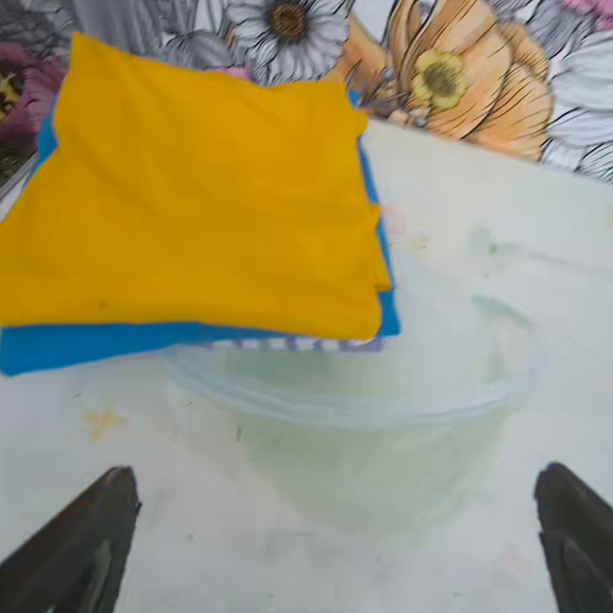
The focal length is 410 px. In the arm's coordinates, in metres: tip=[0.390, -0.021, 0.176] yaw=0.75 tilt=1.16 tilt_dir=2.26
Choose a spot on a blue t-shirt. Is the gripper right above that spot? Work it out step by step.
Blue t-shirt: at (65, 351)
Where the gripper would land: (291, 566)
Offset right in the picture ≈ -0.133 m
Offset up in the picture ≈ 0.088 m
Picture right, in the arm's axes = (cos(yaw), sin(yaw)) = (cos(0.75), sin(0.75)) = (0.732, 0.682)
Picture up, in the arm's axes = (-sin(yaw), cos(yaw)) = (-0.682, 0.732)
Move = offset right × picture right + offset up × picture up = -0.133 × (0.732, 0.682) + 0.088 × (-0.682, 0.732) = (-0.157, -0.026) m
Target = tip + move = (0.390, -0.021) + (-0.157, -0.026) = (0.233, -0.047) m
Distance to move = √((-0.157)² + (-0.026)²) = 0.159 m
Lined up (within 0.02 m)? 0.159 ≥ 0.02, so no
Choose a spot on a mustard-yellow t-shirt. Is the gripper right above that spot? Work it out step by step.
Mustard-yellow t-shirt: at (180, 203)
Where the gripper would land: (291, 566)
Offset right in the picture ≈ -0.084 m
Offset up in the picture ≈ 0.168 m
Picture right, in the arm's axes = (cos(yaw), sin(yaw)) = (cos(0.75), sin(0.75)) = (0.732, 0.682)
Picture up, in the arm's axes = (-sin(yaw), cos(yaw)) = (-0.682, 0.732)
Move = offset right × picture right + offset up × picture up = -0.084 × (0.732, 0.682) + 0.168 × (-0.682, 0.732) = (-0.176, 0.066) m
Target = tip + move = (0.390, -0.021) + (-0.176, 0.066) = (0.214, 0.045) m
Distance to move = √((-0.176)² + 0.066²) = 0.188 m
Lined up (within 0.02 m)? 0.188 ≥ 0.02, so no
